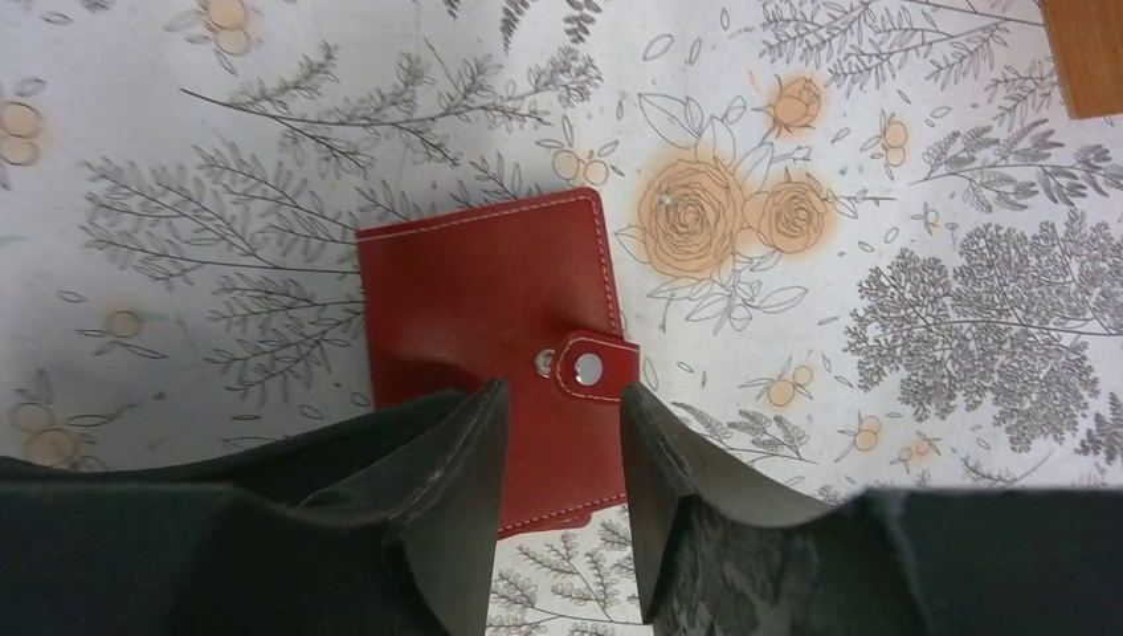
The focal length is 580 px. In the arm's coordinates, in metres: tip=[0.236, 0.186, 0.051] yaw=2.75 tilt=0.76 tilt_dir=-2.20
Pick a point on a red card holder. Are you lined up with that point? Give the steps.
Red card holder: pixel (489, 288)
Spot straight below the gripper: (543, 369)
Error right in the picture ≈ -0.016 m
Error up in the picture ≈ 0.026 m
Picture right, in the arm's axes = (cos(yaw), sin(yaw)) = (cos(2.75), sin(2.75)) = (-0.924, 0.382)
Picture up, in the arm's axes = (-sin(yaw), cos(yaw)) = (-0.382, -0.924)
Move = error right × picture right + error up × picture up = -0.016 × (-0.924, 0.382) + 0.026 × (-0.382, -0.924) = (0.005, -0.030) m
Target = tip + move = (0.236, 0.186) + (0.005, -0.030) = (0.241, 0.156) m
Length of the move = √(0.005² + (-0.030)²) = 0.030 m
Lined up (within 0.02 m)? 0.030 ≥ 0.02, so no
